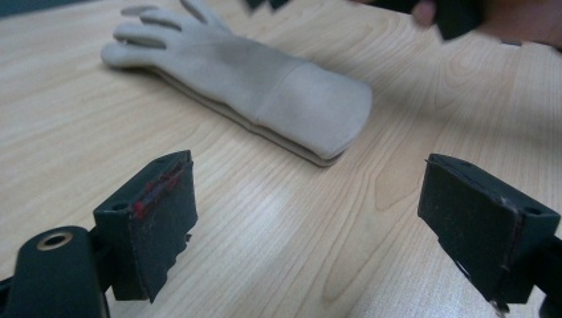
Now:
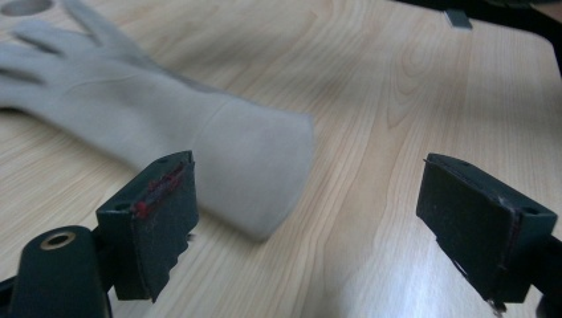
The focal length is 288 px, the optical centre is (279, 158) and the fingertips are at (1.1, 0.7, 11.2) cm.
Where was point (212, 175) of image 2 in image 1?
[291, 109]
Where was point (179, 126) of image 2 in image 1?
[265, 75]
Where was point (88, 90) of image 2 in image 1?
[196, 50]
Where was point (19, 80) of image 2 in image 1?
[145, 47]
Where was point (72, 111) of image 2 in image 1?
[185, 64]
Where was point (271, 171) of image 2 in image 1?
[336, 111]
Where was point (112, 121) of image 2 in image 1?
[213, 72]
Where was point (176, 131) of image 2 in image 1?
[263, 79]
